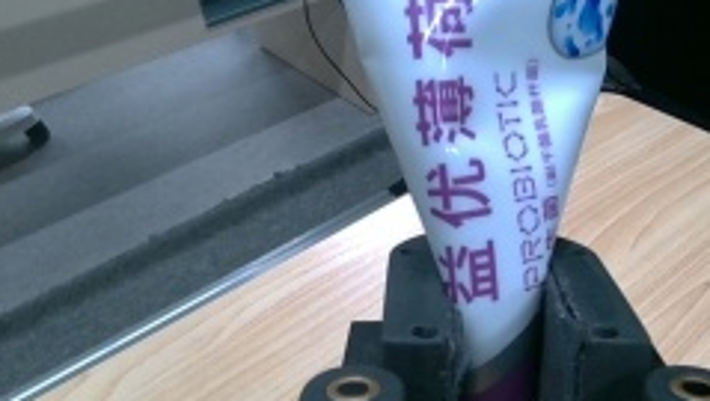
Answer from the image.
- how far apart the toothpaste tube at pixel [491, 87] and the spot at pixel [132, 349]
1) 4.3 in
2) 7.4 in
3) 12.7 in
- 3) 12.7 in
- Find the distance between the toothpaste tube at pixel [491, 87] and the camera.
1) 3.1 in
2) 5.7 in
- 1) 3.1 in
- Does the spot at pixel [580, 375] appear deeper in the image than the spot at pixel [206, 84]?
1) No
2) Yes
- 1) No
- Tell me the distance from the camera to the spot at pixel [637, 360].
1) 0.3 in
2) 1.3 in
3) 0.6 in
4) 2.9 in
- 4) 2.9 in
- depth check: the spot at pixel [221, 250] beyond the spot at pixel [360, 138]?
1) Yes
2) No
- 2) No
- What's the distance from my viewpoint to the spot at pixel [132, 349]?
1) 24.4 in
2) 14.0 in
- 2) 14.0 in
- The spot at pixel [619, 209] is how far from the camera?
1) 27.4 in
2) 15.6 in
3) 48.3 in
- 2) 15.6 in
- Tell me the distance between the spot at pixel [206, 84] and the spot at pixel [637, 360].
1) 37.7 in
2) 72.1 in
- 2) 72.1 in
